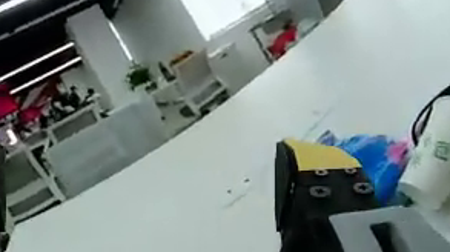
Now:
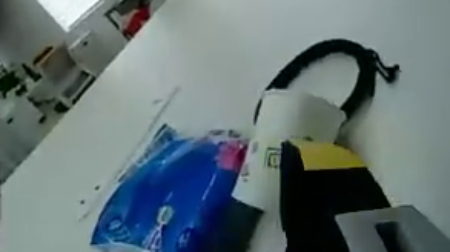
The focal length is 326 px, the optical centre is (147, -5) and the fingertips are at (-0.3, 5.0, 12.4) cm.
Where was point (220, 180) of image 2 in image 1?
[388, 171]
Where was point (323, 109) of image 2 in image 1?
out of view
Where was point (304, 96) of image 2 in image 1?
out of view
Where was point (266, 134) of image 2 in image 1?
[439, 129]
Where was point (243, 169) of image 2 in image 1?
[412, 160]
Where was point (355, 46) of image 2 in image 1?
out of view
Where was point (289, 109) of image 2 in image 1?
out of view
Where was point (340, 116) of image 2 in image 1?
out of view
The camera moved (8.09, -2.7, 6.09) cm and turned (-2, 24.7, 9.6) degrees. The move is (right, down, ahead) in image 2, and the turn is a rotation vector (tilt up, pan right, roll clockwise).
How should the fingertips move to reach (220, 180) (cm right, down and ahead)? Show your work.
In image 1: (388, 171)
Lens distortion: too large to triangulate
Depth ≈ 23.0 cm
Right of the camera ≈ 5.9 cm
Down from the camera ≈ 15.0 cm
Offset = (right, down, depth) − fingertips = (5.9, 15.0, 23.0) − (-0.3, 5.0, 12.4) = (6.2, 10.0, 10.6) cm
Between the fingers? no
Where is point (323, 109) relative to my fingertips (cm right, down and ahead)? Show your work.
In image 1: out of view, so can't triangulate
Depth ≈ 19.8 cm
Right of the camera ≈ 12.5 cm
Down from the camera ≈ 8.1 cm
Offset = (right, down, depth) − fingertips = (12.5, 8.1, 19.8) − (-0.3, 5.0, 12.4) = (12.8, 3.1, 7.4) cm
Between the fingers? no
